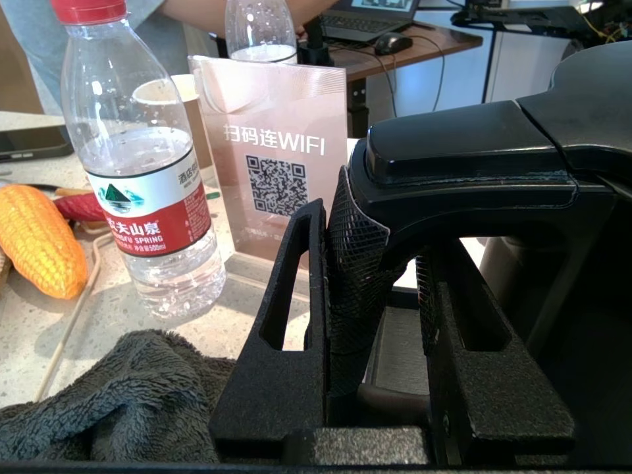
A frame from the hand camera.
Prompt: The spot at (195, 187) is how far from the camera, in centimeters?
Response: 27.0 cm

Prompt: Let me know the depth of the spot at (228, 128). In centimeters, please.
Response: 28.2 cm

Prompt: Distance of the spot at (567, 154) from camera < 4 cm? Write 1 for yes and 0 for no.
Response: 0

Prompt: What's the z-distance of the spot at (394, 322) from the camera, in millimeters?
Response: 281 mm

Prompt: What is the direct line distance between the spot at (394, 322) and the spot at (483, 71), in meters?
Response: 1.472 m

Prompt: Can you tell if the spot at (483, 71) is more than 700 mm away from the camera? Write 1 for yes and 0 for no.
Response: 1

